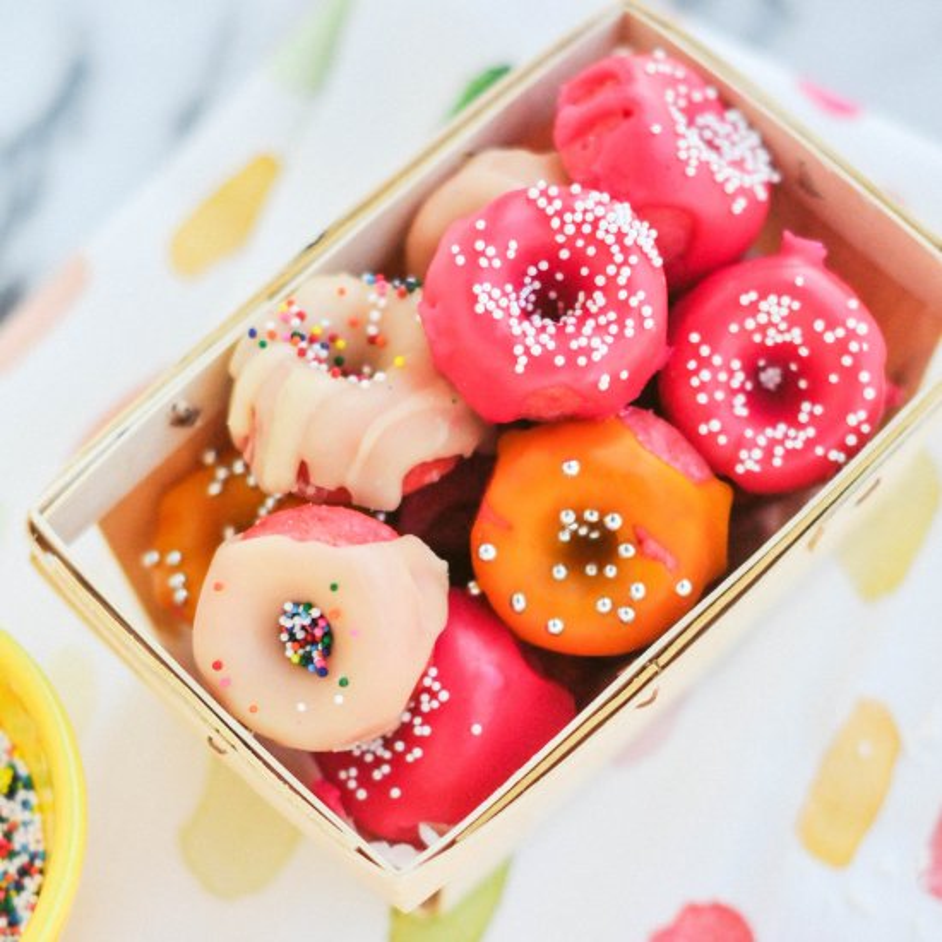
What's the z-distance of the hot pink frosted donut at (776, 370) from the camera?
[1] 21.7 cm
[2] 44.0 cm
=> 2
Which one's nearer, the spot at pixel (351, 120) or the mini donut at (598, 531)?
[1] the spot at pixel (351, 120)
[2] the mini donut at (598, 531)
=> 2
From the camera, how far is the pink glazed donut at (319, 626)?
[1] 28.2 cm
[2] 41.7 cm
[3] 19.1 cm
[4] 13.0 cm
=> 2
